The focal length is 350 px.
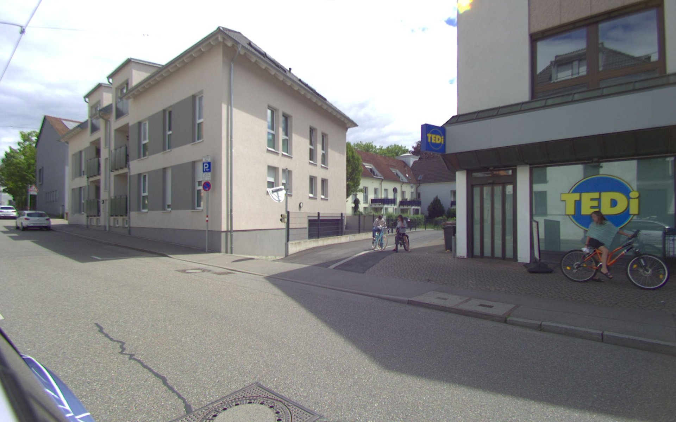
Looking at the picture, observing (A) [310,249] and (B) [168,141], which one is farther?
(B) [168,141]

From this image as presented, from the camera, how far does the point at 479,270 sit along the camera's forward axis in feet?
28.2

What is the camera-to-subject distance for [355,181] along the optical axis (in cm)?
3816

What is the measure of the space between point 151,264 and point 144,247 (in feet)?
17.6

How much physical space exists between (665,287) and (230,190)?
1296 centimetres

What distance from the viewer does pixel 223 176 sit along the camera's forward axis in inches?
551

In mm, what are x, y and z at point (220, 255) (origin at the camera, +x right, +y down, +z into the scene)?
(-4262, 1684, 13378)

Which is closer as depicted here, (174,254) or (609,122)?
(609,122)

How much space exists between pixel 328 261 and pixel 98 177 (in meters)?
22.2

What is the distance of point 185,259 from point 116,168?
44.2 ft

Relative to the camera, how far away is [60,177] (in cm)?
4226

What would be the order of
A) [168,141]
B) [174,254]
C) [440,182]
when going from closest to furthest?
[174,254]
[168,141]
[440,182]

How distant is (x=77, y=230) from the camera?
83.3 ft

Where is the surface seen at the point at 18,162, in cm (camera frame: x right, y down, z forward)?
(-5186, -754, 5788)

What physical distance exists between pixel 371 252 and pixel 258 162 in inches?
274

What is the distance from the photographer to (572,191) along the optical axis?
8516mm

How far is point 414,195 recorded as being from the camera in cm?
5808

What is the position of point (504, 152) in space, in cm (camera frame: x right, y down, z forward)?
(430, -141, 878)

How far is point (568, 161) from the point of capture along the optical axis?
28.1ft

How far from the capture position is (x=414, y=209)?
53.4 metres

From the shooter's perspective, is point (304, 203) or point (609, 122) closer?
point (609, 122)

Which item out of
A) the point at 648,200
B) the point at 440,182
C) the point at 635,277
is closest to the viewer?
the point at 635,277

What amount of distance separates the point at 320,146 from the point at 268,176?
235 inches
